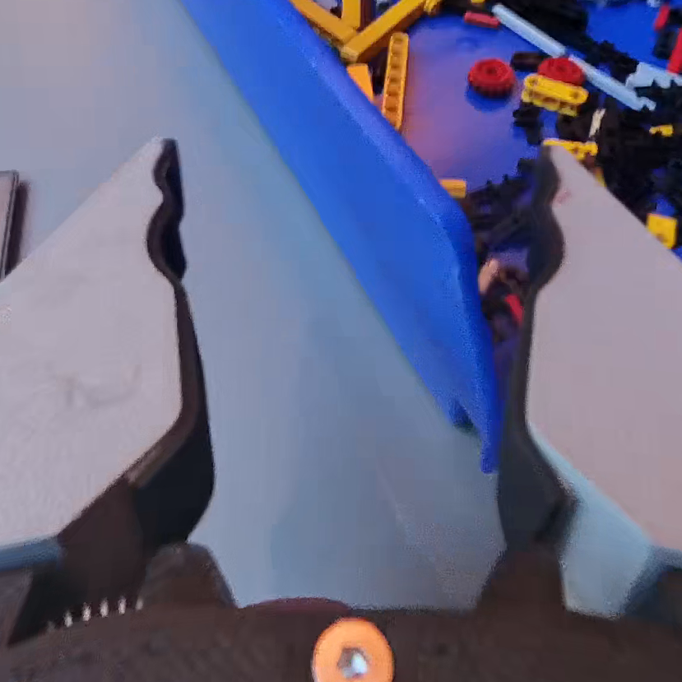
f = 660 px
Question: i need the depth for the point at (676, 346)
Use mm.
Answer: ~83 millimeters.

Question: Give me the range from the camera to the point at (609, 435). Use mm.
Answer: ~74 millimeters.

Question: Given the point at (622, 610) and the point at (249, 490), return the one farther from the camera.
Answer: The point at (249, 490).

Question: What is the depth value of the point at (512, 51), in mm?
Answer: ~249 millimeters.

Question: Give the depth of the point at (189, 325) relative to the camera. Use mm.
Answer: ~90 millimeters.

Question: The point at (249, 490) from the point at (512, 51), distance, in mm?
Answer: ~193 millimeters.

